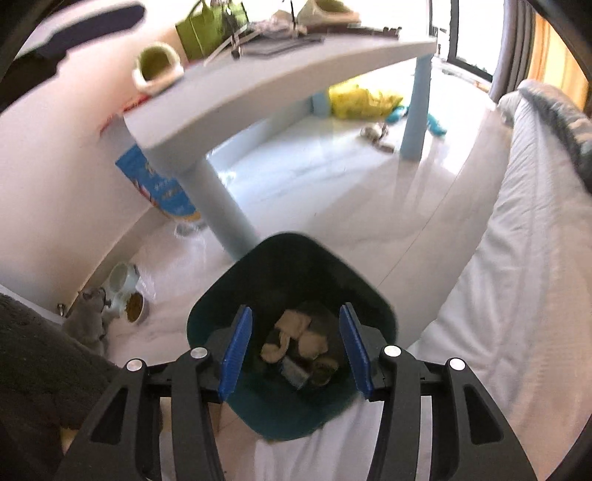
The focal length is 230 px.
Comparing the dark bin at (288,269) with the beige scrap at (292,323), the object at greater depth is the beige scrap.
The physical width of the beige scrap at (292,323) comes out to 62 mm.
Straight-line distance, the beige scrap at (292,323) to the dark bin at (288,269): 172 mm.
